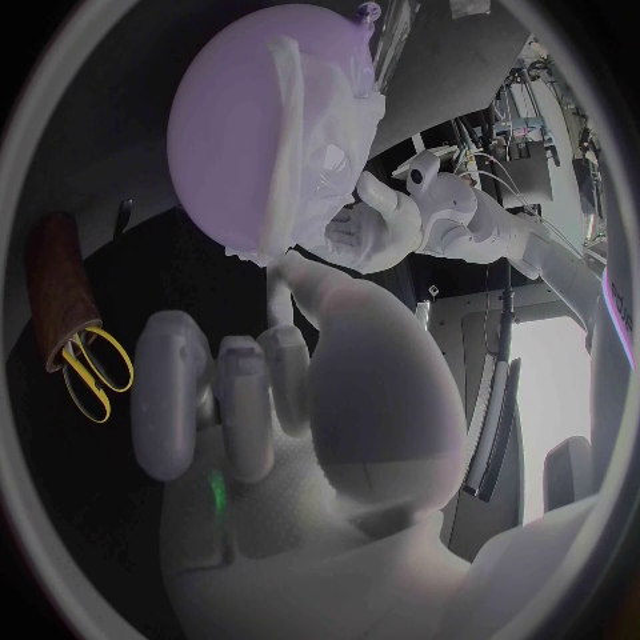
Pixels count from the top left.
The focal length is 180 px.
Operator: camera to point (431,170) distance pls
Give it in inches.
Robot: 7.6 in
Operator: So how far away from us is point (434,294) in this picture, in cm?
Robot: 240.5 cm
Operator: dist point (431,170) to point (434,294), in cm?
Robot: 277.5 cm
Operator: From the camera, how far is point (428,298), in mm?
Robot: 2494 mm
